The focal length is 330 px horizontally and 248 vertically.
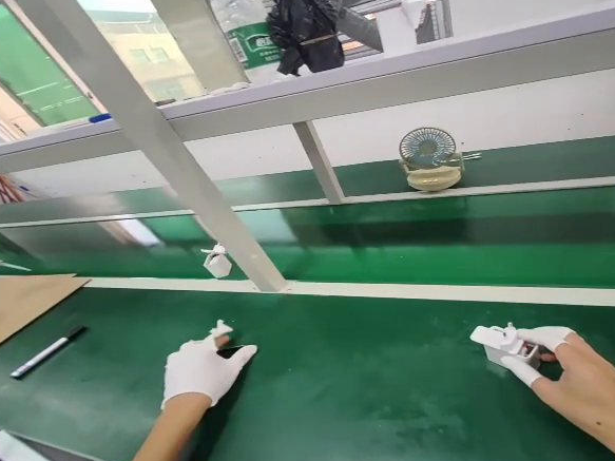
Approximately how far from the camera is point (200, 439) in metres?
0.46

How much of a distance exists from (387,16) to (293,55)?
12.1 cm

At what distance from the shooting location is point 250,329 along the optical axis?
631 millimetres

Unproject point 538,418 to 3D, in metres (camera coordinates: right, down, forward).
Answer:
(0.253, 0.273, 0.333)

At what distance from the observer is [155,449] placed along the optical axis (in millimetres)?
396

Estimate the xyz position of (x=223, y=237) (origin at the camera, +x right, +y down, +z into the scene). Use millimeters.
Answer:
(-138, 15, 590)

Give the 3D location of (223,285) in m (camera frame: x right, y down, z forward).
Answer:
(-0.182, 0.165, 0.782)

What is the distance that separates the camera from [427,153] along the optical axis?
87.7 centimetres

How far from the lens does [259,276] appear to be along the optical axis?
2.167 ft

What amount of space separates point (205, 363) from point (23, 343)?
612 millimetres

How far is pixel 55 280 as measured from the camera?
3.747ft

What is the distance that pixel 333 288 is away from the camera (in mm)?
631

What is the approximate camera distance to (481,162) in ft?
7.64

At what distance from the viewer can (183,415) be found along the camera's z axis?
0.42 metres
